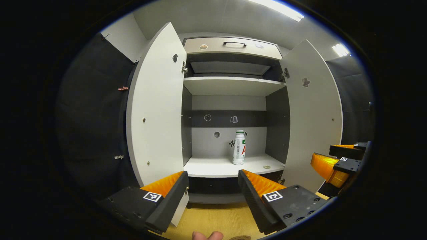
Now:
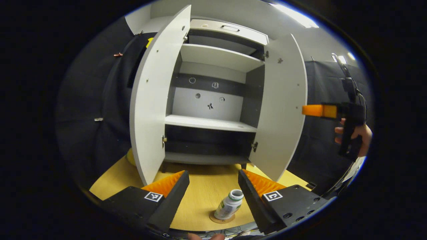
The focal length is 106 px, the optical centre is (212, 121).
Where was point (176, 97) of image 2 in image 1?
[193, 139]
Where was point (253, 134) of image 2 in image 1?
[280, 172]
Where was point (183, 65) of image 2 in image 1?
[194, 100]
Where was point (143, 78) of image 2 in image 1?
[140, 164]
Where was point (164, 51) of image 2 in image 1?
[157, 108]
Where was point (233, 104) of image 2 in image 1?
[257, 137]
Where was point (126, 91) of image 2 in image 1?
hidden
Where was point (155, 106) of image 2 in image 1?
[168, 172]
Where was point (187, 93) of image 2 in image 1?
[205, 133]
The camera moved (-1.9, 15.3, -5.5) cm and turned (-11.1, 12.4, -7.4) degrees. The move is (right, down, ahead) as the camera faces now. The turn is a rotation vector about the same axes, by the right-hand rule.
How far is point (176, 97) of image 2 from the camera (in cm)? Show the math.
Same point in image 1: (193, 139)
Lens distortion: too large to triangulate
Depth by eye ≈ 68.5 cm
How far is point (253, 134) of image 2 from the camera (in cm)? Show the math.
Same point in image 1: (280, 172)
Lens distortion: too large to triangulate
Depth by eye ≈ 55.7 cm
